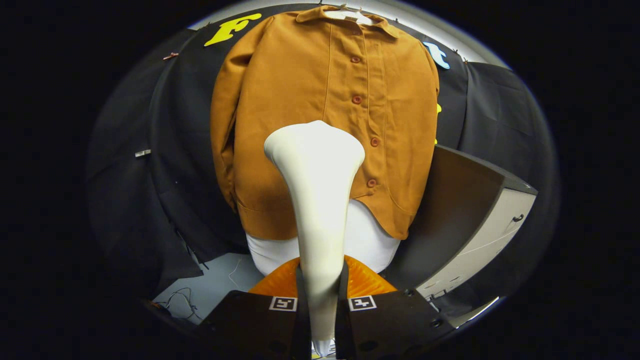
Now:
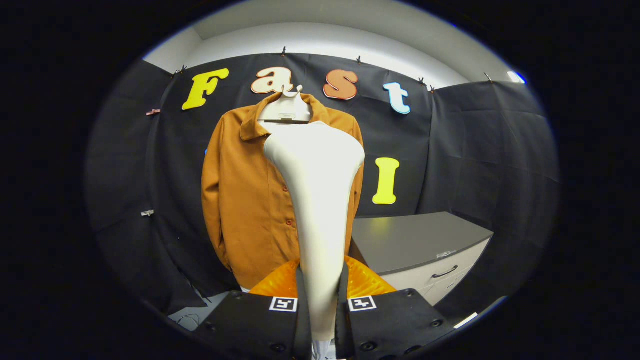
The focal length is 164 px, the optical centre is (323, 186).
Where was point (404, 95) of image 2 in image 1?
[442, 55]
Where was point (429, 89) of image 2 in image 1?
[463, 59]
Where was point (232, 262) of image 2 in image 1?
[245, 181]
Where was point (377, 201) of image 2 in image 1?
hidden
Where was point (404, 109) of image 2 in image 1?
[444, 65]
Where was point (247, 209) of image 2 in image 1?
[294, 84]
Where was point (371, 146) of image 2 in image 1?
hidden
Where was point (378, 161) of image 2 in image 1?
hidden
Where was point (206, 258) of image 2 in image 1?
[208, 206]
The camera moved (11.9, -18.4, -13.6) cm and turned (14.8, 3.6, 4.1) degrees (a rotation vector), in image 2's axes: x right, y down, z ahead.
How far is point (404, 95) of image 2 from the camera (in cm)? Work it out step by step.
Match in image 1: (442, 55)
Lens distortion: too large to triangulate
Estimated depth ~ 83.5 cm
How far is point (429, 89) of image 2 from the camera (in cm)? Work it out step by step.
Match in image 1: (463, 59)
Lens distortion: too large to triangulate
Estimated depth ~ 85.6 cm
